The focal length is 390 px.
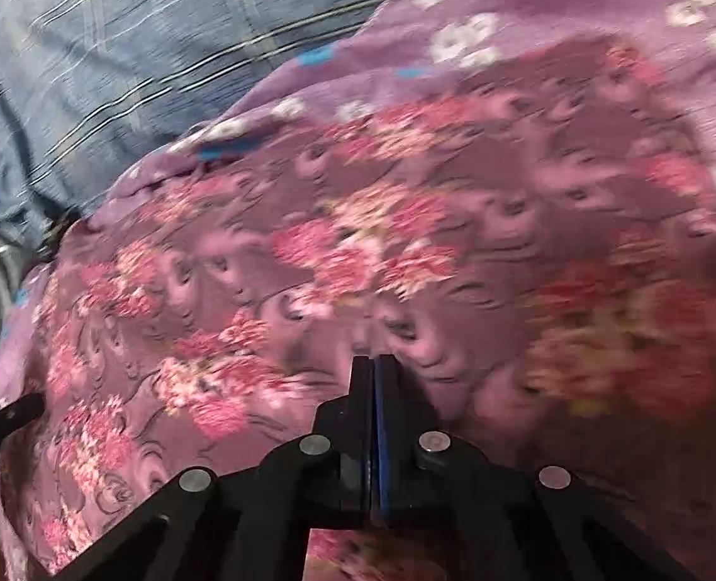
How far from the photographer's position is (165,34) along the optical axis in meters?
0.25

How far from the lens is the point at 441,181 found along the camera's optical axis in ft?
0.49

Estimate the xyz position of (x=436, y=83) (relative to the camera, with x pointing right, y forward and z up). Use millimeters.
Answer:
(44, 193, 116)

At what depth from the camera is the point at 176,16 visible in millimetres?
240

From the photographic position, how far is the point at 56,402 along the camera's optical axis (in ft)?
0.62

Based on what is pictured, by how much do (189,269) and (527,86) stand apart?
19.5cm

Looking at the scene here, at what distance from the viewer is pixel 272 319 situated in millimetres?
152

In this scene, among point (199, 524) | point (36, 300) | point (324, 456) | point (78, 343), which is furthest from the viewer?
point (36, 300)

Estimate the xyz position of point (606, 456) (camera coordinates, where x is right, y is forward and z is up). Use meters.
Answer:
(0.065, 0.080, -0.045)

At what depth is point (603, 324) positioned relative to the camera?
96mm

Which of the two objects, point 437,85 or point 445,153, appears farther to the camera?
point 437,85

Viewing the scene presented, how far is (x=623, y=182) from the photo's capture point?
11.0 cm

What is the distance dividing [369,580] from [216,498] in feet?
0.19

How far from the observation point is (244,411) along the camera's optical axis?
13.5cm

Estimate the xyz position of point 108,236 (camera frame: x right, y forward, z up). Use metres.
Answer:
(-0.207, 0.271, 0.041)

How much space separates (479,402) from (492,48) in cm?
18.6

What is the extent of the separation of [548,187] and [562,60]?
0.09 meters

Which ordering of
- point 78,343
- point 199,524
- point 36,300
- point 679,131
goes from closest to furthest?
point 199,524 → point 679,131 → point 78,343 → point 36,300

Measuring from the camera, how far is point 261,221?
186 mm

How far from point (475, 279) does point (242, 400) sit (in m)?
0.09

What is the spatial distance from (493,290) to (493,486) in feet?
0.21

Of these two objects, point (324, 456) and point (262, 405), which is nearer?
point (324, 456)
